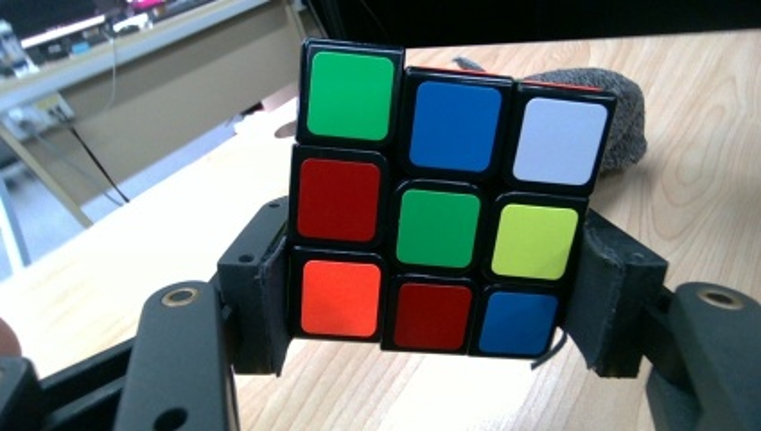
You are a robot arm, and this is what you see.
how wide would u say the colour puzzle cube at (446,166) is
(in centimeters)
5.9 cm
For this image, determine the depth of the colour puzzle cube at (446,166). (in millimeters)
77 mm
